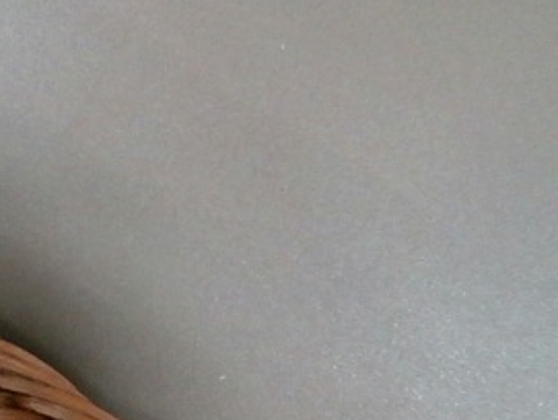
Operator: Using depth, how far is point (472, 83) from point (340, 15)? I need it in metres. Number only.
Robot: 0.042
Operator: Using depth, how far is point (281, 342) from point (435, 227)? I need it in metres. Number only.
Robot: 0.055
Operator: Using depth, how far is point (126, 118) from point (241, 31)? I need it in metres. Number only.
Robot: 0.042
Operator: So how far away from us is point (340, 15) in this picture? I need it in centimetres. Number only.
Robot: 24.3
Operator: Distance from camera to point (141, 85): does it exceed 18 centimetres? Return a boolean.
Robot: True
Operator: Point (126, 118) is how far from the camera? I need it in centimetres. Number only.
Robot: 23.4
